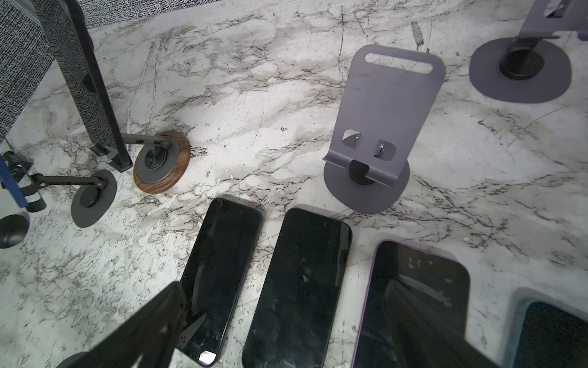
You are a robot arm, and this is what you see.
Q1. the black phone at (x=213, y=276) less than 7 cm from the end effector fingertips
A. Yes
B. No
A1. B

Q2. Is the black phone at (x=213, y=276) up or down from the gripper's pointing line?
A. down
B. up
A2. A

